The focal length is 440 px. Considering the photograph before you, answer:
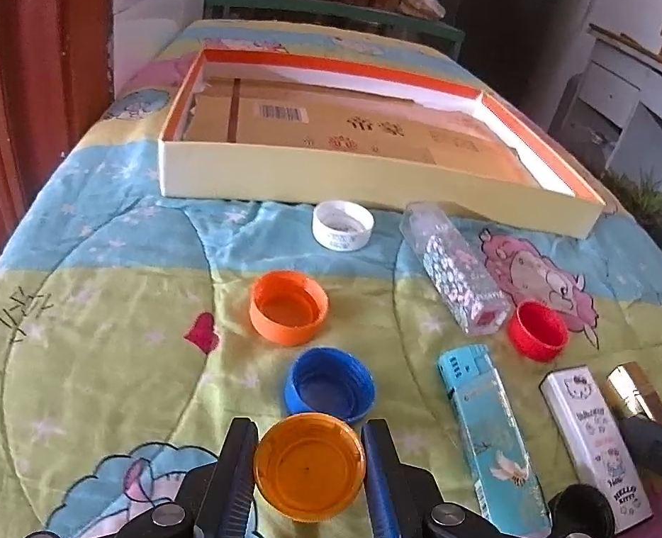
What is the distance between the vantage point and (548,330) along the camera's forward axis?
0.648ft

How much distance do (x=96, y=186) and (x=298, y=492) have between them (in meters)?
0.21

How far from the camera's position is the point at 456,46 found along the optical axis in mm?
1268

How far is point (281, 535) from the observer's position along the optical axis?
111 mm

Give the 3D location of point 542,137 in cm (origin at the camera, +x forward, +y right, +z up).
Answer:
(49.2, 26.7, 17.2)

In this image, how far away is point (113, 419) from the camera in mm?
126

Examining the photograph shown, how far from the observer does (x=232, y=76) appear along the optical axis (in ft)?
1.29

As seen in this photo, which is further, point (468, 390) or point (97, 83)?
point (97, 83)

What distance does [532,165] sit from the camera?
1.179 ft

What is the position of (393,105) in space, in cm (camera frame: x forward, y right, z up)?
(40.9, 6.2, 16.3)

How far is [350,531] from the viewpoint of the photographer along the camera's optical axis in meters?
0.12

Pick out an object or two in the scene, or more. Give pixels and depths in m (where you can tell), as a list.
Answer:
- small clear bottle [456, 276]
- blue cap [329, 385]: 0.154 m
- teal lighter [491, 442]: 0.138 m
- red cap [537, 330]: 0.199 m
- shallow cardboard box [356, 187]: 0.242 m
- white cap [342, 226]: 0.233 m

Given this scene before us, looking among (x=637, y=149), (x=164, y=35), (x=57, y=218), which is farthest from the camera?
(x=637, y=149)

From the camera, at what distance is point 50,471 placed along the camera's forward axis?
0.11 m

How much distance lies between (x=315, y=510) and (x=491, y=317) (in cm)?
12.4

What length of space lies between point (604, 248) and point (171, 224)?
0.30m

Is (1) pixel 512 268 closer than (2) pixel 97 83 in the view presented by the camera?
Yes

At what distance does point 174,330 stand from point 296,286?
53 mm
